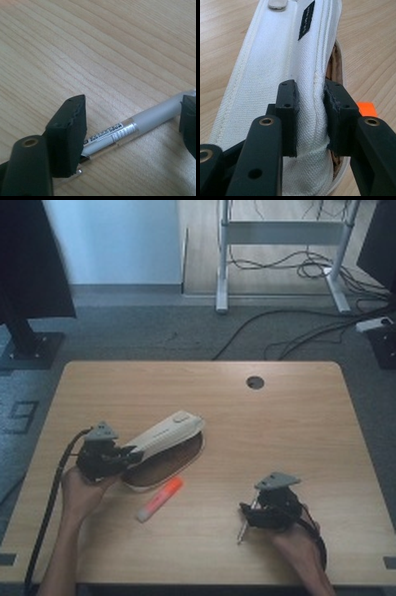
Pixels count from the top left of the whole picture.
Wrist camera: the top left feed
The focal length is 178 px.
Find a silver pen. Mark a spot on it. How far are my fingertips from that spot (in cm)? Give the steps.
Where the fingertips would meet: pixel (132, 108), depth ≈ 11.2 cm
Silver pen: pixel (141, 122), depth ≈ 10.3 cm
Ahead = object depth - fingertip depth = 10.3 - 11.2 = -0.9 cm
Right of the fingertips ≈ 0.5 cm
Down from the fingertips ≈ 0.8 cm
Distance = √(ahead² + right² + down²) = √((-0.9)² + 0.5² + 0.8²) = 1.3 cm
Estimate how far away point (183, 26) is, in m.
0.143
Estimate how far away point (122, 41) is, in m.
0.136
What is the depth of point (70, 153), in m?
0.068
